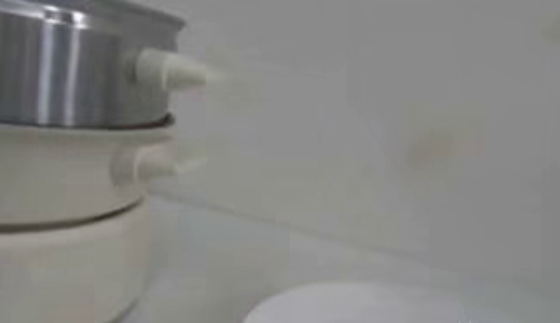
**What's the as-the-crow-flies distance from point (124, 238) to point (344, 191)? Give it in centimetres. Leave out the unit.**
37.9

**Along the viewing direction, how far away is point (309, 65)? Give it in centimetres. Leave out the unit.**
71.5

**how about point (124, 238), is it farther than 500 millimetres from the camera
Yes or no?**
No

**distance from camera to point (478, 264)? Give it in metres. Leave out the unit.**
0.705

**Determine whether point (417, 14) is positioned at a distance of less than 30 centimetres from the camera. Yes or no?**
No

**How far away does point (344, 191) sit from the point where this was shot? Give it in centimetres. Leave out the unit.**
72.4

